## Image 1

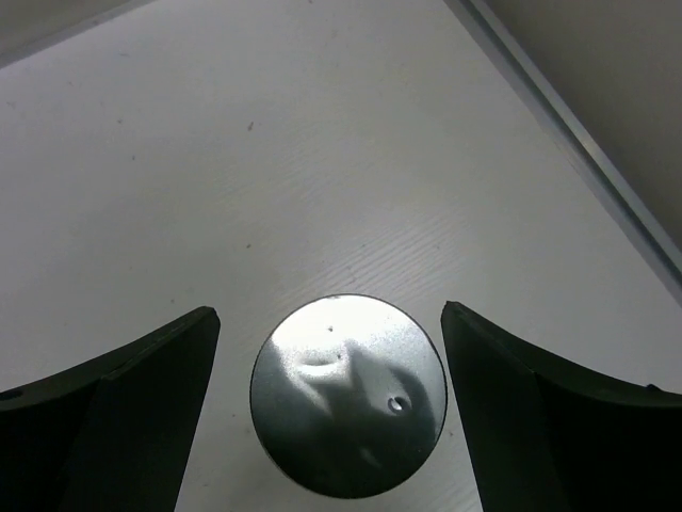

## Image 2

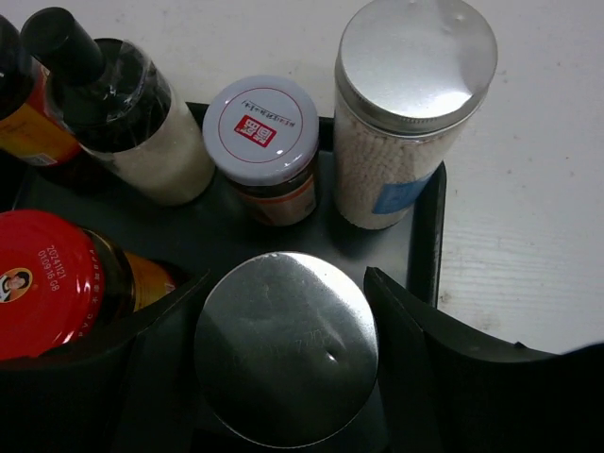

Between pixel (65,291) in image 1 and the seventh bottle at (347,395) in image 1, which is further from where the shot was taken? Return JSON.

{"answer": "pixel (65,291) in image 1"}

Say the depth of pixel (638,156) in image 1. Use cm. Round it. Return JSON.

{"answer_cm": 31}

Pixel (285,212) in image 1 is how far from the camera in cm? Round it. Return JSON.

{"answer_cm": 29}

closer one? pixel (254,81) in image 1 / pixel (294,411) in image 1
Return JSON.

{"answer": "pixel (294,411) in image 1"}

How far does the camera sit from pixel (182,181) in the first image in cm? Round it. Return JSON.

{"answer_cm": 30}

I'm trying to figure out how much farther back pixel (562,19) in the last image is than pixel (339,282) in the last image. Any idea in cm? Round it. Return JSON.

{"answer_cm": 21}

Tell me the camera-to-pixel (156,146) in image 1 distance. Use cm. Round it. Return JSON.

{"answer_cm": 31}

